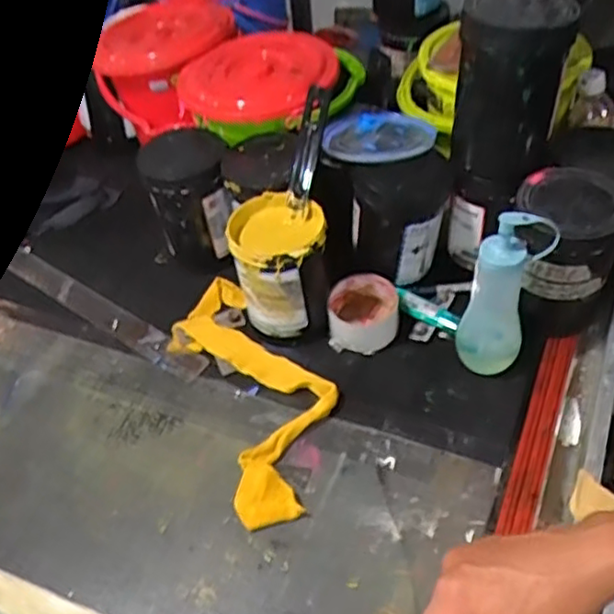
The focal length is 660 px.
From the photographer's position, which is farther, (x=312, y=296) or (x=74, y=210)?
(x=74, y=210)

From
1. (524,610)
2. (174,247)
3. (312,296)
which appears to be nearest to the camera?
(524,610)

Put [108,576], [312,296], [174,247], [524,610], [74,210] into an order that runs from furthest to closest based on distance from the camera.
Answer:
[74,210]
[174,247]
[312,296]
[108,576]
[524,610]

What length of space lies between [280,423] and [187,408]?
0.108 metres

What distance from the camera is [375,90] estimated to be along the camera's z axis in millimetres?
958

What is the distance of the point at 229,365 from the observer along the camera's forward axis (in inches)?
29.77

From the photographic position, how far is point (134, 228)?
36.96 inches

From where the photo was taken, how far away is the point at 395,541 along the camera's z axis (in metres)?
0.607

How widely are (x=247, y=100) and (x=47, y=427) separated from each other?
442 millimetres

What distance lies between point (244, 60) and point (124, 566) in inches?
22.95

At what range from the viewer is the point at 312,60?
0.817 metres

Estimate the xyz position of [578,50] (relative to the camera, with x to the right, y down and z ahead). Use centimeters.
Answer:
(30.7, -29.1, 74.1)

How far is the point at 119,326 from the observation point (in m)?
0.806

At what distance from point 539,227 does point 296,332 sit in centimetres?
28.9

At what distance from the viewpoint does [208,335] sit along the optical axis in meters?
0.768

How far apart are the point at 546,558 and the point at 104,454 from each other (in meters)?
0.478

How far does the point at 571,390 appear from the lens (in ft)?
2.278

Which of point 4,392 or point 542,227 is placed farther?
point 4,392

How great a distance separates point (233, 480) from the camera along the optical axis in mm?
668

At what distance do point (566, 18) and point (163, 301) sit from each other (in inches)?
21.44

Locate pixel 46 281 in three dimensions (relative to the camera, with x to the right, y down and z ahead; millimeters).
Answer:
(-348, -34, 875)

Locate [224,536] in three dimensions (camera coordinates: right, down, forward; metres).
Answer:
(-0.079, 0.219, 0.626)

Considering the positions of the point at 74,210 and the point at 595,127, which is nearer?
the point at 595,127
